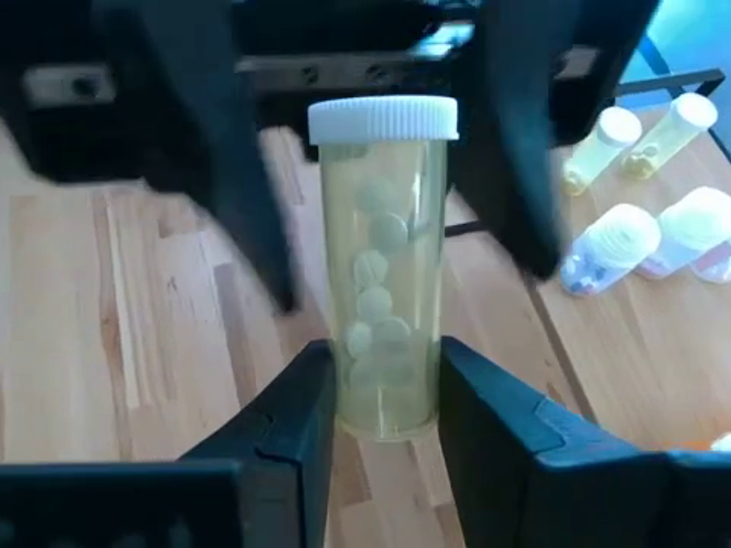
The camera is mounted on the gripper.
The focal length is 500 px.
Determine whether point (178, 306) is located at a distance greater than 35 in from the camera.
No

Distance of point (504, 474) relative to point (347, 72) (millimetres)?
106 mm

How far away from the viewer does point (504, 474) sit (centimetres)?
6.8 cm

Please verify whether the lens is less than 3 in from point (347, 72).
No

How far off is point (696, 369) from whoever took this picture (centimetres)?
31.5 cm

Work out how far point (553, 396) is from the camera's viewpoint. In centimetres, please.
44.9 cm

